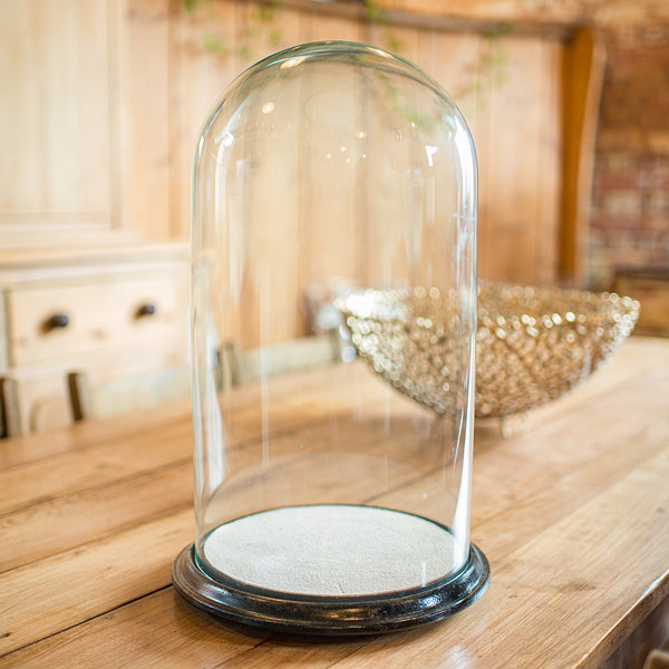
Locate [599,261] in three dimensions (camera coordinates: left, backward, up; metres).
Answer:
(-1.23, -3.74, 0.34)

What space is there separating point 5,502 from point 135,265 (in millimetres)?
1379

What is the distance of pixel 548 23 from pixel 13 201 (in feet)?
8.05

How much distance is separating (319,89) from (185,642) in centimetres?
47

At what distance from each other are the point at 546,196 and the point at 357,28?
119cm

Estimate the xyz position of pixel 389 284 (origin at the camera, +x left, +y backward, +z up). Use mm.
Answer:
(-83, -1209, 75)

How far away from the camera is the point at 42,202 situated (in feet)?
6.82

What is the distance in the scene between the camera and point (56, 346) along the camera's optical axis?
1977 mm

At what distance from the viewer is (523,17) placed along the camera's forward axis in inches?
144

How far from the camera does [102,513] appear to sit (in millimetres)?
800

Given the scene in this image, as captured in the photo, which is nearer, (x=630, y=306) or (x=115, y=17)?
(x=630, y=306)

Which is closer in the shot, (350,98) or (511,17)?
(350,98)

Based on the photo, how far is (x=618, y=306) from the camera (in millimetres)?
1207

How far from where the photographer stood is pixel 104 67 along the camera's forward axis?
2.17 meters

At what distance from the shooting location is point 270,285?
87 cm

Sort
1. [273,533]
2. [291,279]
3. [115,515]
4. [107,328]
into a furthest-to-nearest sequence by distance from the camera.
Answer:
[107,328] → [291,279] → [115,515] → [273,533]

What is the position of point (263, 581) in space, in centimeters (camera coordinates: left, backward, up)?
(5, -58, -18)

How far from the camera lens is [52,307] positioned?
197 centimetres

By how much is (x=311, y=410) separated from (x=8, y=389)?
435mm

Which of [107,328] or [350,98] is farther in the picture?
[107,328]

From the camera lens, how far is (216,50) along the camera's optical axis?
268cm

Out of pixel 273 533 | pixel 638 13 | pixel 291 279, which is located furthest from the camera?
pixel 638 13

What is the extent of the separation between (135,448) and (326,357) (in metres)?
0.50
